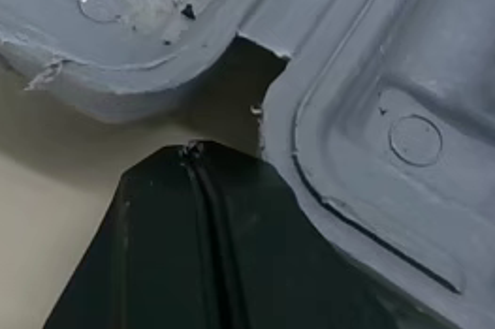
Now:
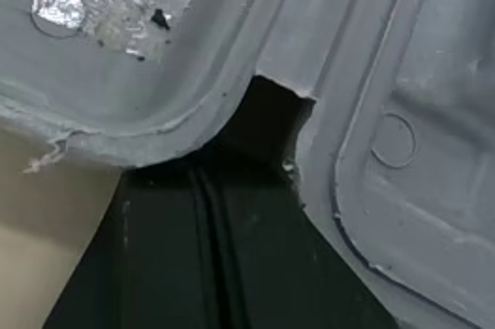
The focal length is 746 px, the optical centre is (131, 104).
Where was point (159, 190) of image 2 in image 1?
on the gripper
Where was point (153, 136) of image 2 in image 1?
moved
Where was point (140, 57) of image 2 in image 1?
moved
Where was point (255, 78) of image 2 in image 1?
moved
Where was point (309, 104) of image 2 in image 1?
moved
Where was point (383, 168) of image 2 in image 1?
moved
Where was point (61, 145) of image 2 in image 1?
moved
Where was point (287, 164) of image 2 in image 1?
moved
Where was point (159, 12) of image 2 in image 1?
moved
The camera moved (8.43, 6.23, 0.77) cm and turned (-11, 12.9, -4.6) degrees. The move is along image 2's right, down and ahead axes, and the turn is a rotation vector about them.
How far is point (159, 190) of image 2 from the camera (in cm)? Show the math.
Match in image 1: it moves with the camera, so can't triangulate
Depth by eye ~ 7.7 cm
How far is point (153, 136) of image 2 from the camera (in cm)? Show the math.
Match in image 1: it moved, so can't triangulate
Depth by eye ~ 7.9 cm
